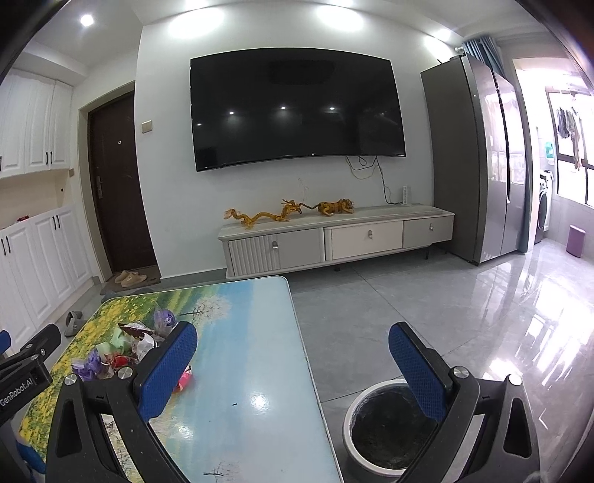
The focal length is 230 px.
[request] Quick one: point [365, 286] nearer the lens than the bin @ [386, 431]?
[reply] No.
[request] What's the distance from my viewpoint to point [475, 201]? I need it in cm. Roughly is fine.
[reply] 132 cm.
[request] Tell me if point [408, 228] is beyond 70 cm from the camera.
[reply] Yes.
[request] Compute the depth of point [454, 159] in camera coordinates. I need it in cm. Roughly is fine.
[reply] 141 cm.
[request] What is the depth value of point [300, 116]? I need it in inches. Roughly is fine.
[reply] 53 in.
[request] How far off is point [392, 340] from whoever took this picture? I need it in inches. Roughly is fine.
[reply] 4 in.
